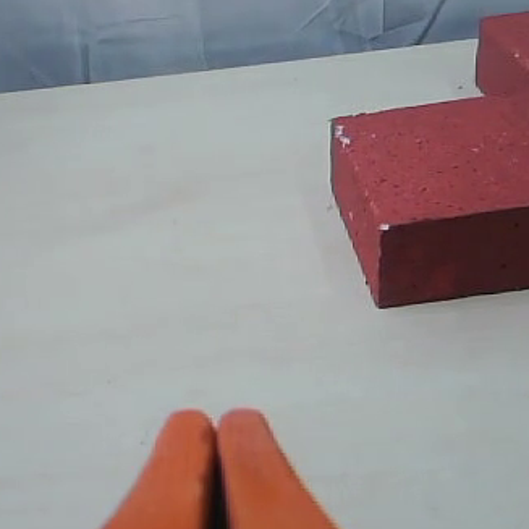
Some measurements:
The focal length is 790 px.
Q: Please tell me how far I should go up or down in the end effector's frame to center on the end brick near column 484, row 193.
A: 34 mm down
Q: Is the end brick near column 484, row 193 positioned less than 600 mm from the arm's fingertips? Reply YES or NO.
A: YES
